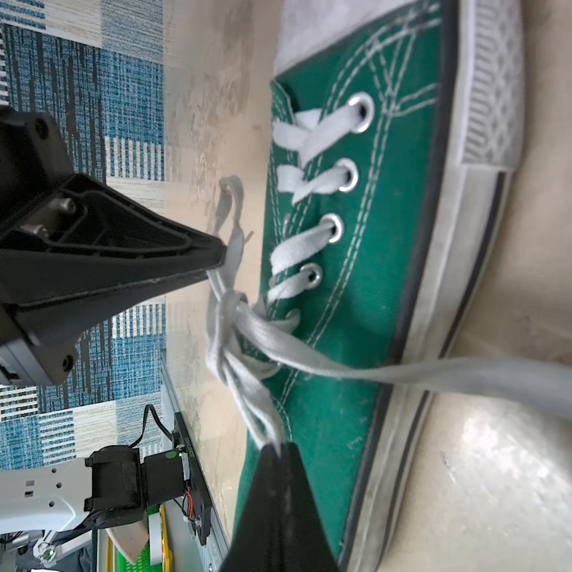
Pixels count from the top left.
<question>Would a gripper nudging the sneaker at pixel [399, 84] straight to the image's vertical midline push it left or right?</question>
<answer>left</answer>
<question>Compared with the left side of the image, does the right side show more or less of the sneaker at pixel [399, 84]?</question>
<answer>more</answer>
